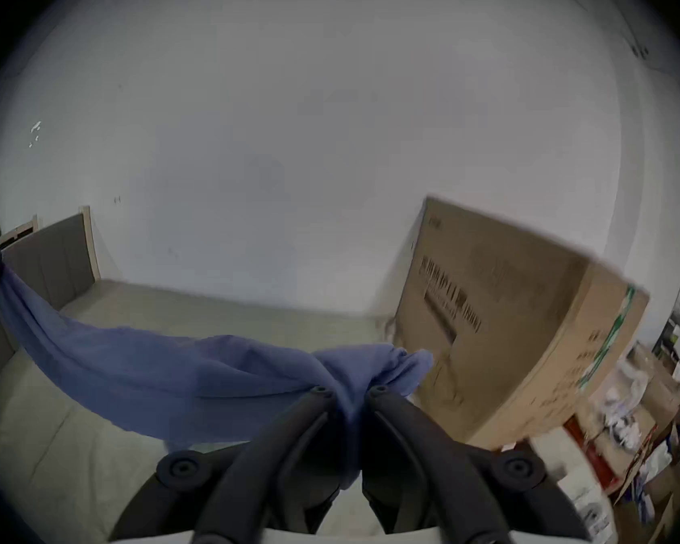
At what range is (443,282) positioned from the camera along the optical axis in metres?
0.560

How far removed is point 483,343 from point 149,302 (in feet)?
3.561

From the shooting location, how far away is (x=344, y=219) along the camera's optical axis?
75.8cm

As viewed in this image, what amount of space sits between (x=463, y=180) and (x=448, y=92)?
32.6cm

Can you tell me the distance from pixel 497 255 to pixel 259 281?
2.506ft

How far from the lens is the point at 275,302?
2.845 ft

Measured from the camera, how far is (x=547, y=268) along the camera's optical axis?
0.799 feet

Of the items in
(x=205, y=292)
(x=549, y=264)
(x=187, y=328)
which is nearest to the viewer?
(x=549, y=264)

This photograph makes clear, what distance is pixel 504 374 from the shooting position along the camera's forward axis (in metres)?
0.290

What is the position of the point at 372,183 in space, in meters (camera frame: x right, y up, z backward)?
(0.105, 0.291, -0.712)

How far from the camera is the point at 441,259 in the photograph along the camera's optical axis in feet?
1.936

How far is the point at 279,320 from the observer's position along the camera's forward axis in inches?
30.35

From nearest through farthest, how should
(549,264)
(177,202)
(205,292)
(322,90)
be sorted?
(549,264) → (322,90) → (177,202) → (205,292)

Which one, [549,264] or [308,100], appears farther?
[308,100]

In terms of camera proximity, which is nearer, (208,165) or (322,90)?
(322,90)

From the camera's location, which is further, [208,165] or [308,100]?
[208,165]

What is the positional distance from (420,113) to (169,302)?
1.134 meters

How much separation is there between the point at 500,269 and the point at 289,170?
651mm

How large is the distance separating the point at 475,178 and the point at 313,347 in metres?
0.807

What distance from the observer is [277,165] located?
0.677 m

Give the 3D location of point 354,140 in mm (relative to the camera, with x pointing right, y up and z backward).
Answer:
(44, 419, -653)

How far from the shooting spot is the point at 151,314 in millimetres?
645

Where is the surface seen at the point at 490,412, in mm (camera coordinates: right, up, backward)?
(264, -244, -292)
